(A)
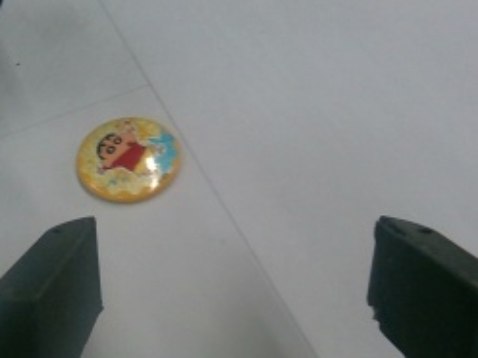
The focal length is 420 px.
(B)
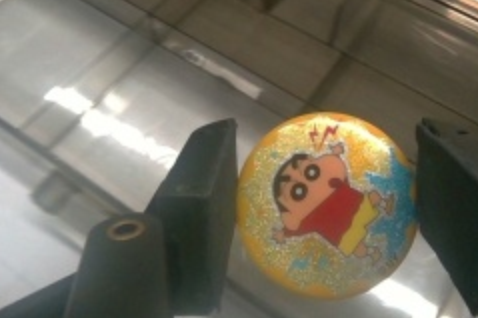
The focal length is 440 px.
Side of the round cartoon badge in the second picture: right.
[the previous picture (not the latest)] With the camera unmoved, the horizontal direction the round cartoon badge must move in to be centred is right.
